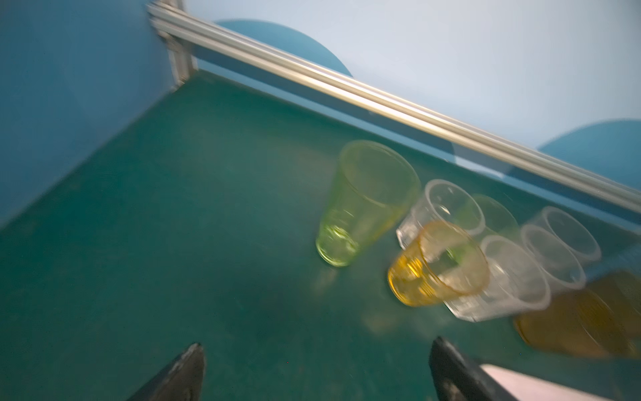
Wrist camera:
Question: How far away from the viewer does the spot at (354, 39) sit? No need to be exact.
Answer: Roughly 402 mm

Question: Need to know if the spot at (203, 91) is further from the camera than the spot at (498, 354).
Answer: Yes

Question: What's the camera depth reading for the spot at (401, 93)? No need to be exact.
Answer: Roughly 453 mm

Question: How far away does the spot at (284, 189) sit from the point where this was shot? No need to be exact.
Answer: Roughly 346 mm

